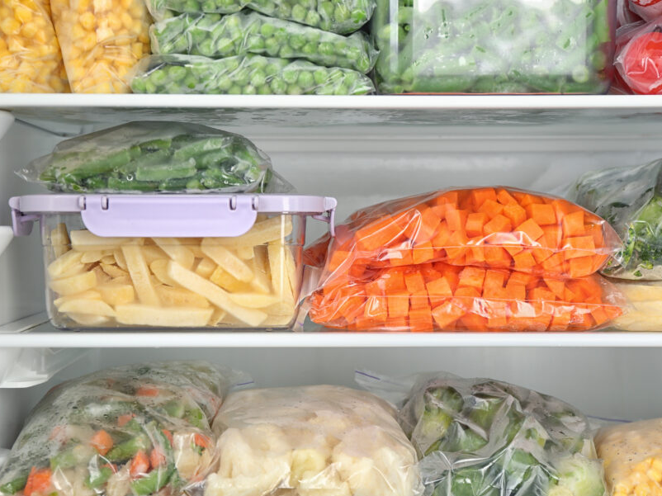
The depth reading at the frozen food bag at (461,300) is 806 mm.
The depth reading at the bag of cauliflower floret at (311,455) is 778 mm.
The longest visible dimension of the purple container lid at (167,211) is 217 mm.
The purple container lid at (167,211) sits 773 mm from the camera.
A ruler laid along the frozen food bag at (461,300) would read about 215 mm.
